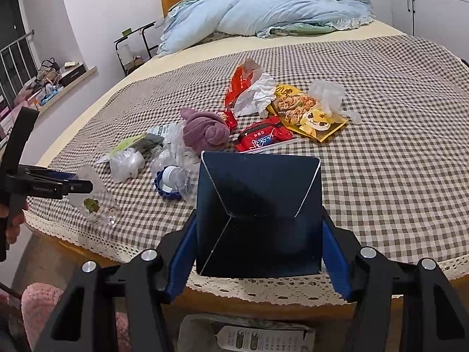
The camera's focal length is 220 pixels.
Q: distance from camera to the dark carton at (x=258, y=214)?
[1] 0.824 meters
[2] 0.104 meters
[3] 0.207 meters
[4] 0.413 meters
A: 2
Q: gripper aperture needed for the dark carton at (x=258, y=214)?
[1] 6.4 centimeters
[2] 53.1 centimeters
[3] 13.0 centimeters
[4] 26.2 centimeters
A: 1
